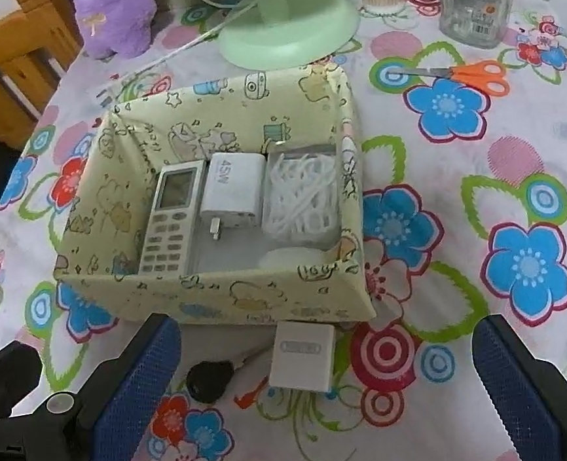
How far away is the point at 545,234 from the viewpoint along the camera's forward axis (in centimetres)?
27.3

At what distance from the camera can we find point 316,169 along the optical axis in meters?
0.32

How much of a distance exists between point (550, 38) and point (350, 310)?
0.41 m

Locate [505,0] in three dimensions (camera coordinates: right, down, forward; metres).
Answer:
(0.220, -0.233, 0.314)

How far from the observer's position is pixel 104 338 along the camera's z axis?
31.8cm

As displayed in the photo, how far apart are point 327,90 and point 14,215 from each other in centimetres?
40.2

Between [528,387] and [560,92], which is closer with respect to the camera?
[528,387]

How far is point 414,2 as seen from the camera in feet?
1.44

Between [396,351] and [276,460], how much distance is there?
0.378 feet

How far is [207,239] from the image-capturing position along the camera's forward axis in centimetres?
32.4

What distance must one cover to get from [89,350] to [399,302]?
26.4 cm

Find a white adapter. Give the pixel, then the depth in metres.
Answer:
[304,355], 0.256 metres

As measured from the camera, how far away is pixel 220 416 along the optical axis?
271 mm

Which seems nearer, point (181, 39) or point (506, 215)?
point (506, 215)

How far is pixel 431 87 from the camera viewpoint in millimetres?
366

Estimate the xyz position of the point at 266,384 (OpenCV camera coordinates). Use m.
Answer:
(-0.014, 0.111, 0.276)

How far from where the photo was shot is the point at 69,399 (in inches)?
2.97

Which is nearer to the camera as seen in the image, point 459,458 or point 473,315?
point 459,458
